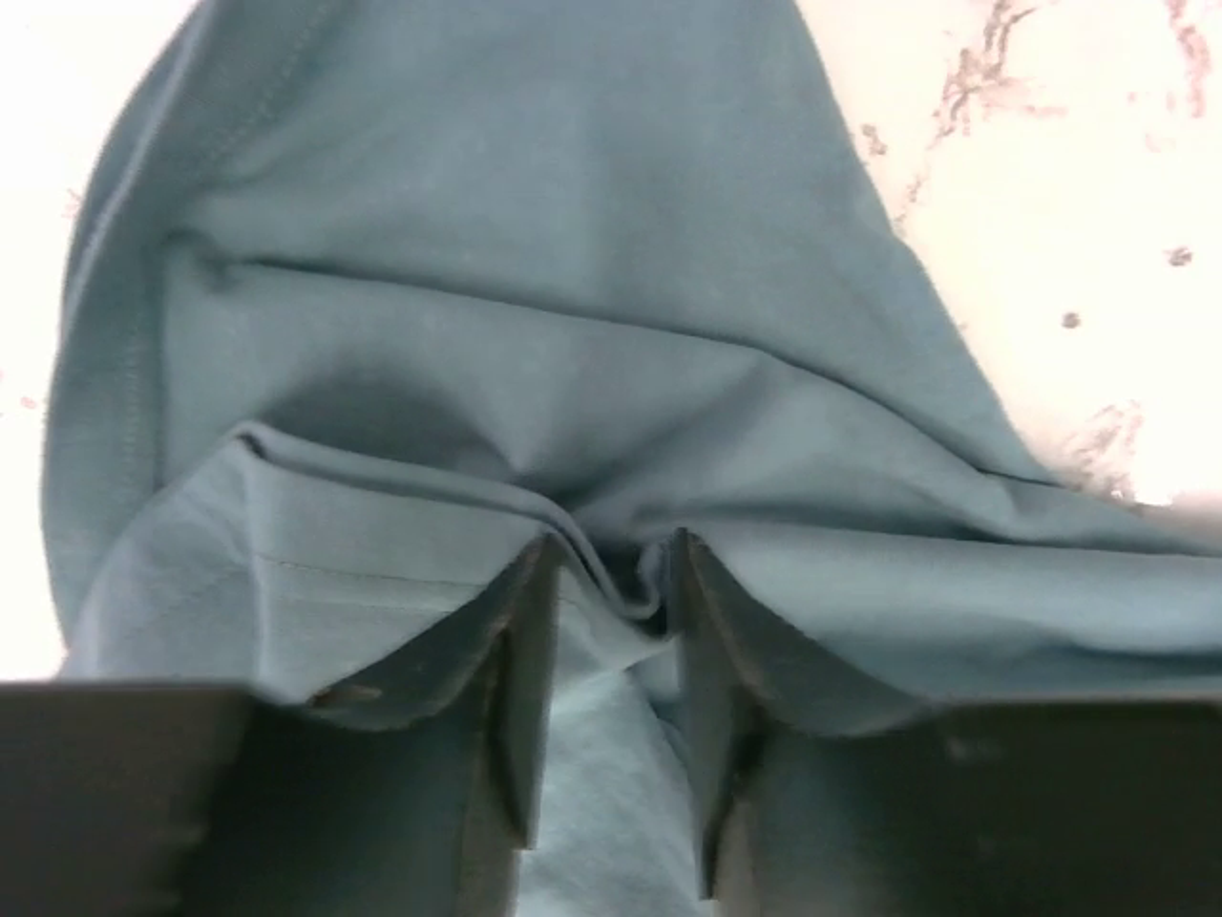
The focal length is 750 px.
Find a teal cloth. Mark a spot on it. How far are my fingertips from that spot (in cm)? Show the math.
Where the fingertips would meet: pixel (612, 555), depth: about 14.9 cm
Teal cloth: pixel (443, 281), depth: about 15.3 cm
Forward = object depth - fingertip depth = 15.3 - 14.9 = 0.4 cm
Right of the fingertips: about -3.5 cm
Down from the fingertips: about -5.6 cm
Distance = sqrt(forward^2 + right^2 + down^2) = sqrt(0.4^2 + (-3.5)^2 + (-5.6)^2) = 6.6 cm
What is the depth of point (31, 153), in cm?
15.6
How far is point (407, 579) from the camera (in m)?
0.154
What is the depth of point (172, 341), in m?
0.156
